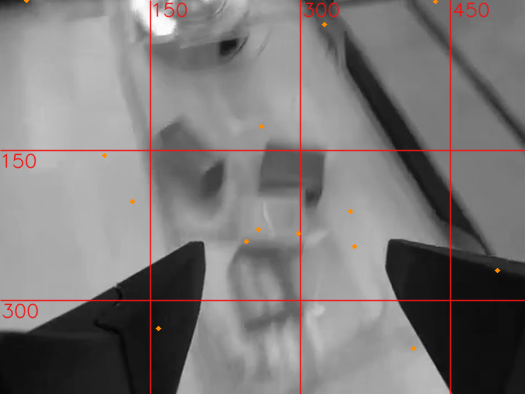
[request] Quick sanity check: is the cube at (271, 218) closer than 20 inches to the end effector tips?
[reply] Yep
